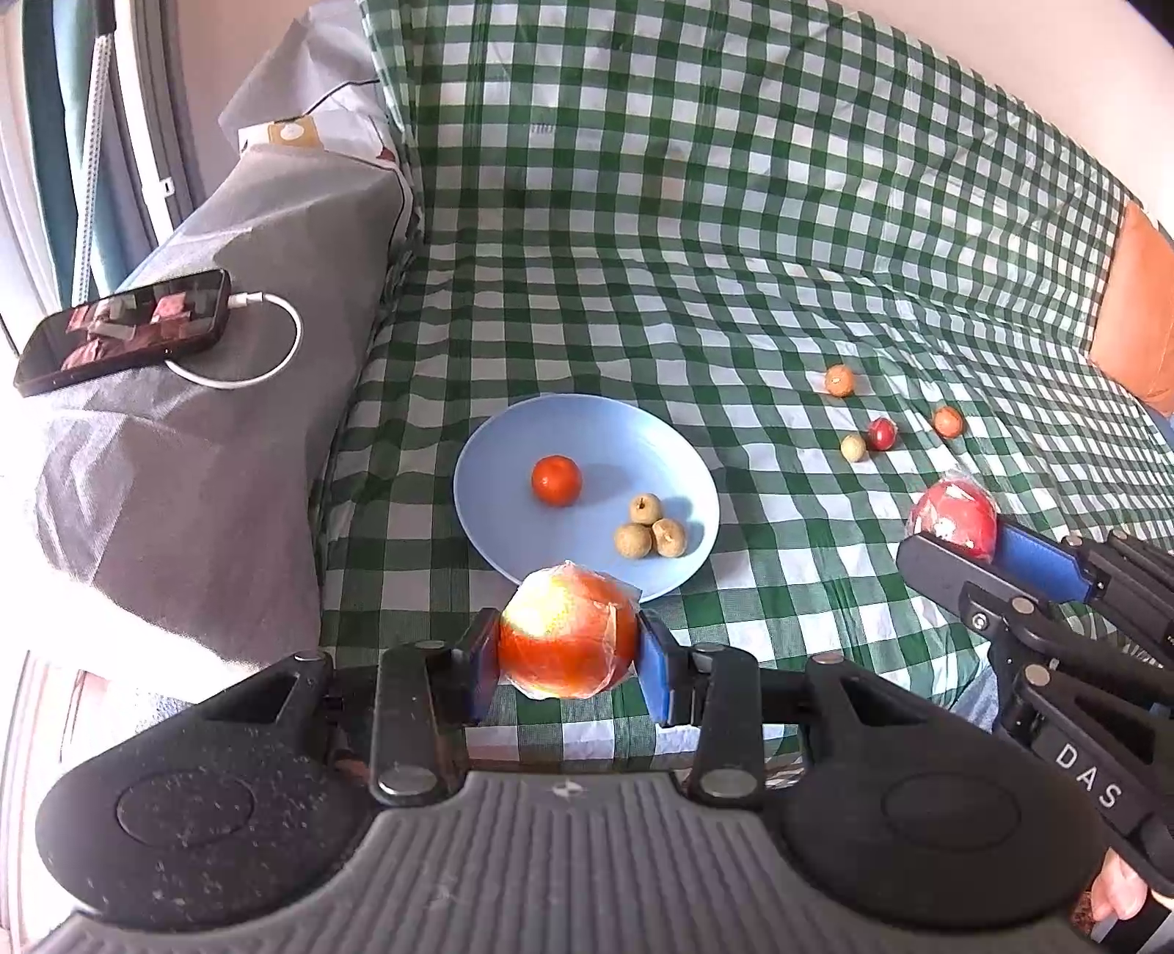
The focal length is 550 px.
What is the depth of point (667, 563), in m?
0.387
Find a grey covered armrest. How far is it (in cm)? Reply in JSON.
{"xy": [156, 558], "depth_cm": 20.4}
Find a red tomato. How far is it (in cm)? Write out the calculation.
Position in the image: (556, 481)
Endpoints: (531, 481), (581, 481)
Size in the image = 581 − 531 = 50 px
True size ≈ 3.7 cm
Distance = focal length × true size / size in the image = 550 × 3.7 / 50 = 40.7 cm
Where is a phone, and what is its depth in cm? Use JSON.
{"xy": [156, 323], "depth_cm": 24.8}
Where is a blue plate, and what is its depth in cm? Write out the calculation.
Position in the image: (625, 452)
Endpoints: (455, 474), (719, 513)
Size in the image = √((719 − 455)² + (513 − 474)²) = 267 px
True size ≈ 19.9 cm
Distance = focal length × true size / size in the image = 550 × 19.9 / 267 = 41.0 cm
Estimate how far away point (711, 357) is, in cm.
56.0
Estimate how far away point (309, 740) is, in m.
0.065
